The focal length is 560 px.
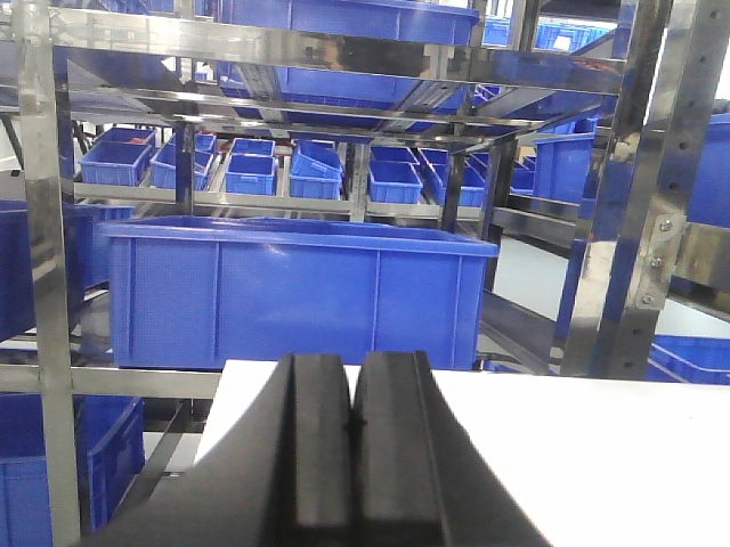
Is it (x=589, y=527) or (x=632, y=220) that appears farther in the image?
(x=632, y=220)

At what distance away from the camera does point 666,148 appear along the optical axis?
691 millimetres

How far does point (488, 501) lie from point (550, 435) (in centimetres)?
49.8

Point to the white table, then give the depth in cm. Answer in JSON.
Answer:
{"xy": [592, 446], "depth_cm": 51.2}

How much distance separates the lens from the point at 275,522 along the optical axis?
0.068 meters

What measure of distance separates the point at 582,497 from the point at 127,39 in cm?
60.6

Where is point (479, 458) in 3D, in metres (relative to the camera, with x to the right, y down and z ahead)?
(0.020, 0.032, 0.086)

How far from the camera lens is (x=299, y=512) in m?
0.078

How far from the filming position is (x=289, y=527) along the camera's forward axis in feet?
0.249

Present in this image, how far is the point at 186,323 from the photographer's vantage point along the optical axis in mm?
676

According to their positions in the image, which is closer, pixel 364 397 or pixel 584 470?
pixel 364 397

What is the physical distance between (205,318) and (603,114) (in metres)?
0.532

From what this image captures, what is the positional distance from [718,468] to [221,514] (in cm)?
56.5

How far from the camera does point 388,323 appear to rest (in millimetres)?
690

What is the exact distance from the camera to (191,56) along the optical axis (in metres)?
0.604

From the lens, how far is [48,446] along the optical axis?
723 millimetres

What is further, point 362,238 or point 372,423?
point 362,238

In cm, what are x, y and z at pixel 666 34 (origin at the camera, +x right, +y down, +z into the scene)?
(37.0, -25.0, 66.3)
